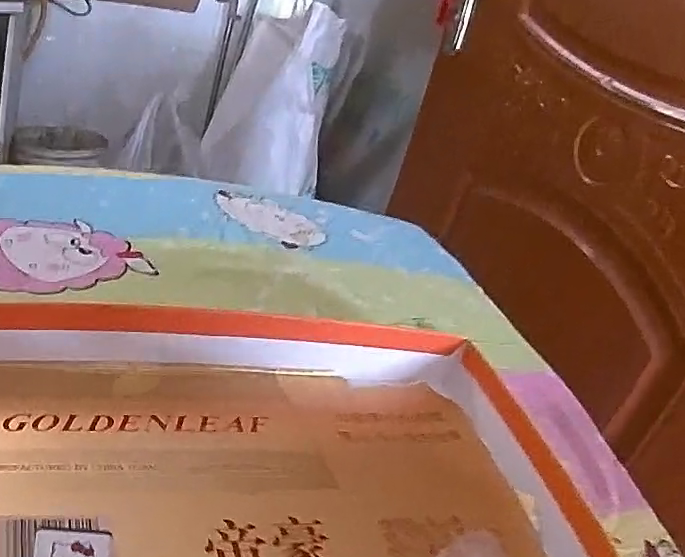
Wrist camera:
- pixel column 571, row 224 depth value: 76.9 centimetres.
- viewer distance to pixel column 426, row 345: 33.9 centimetres.
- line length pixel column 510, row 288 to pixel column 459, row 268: 30.7 centimetres.
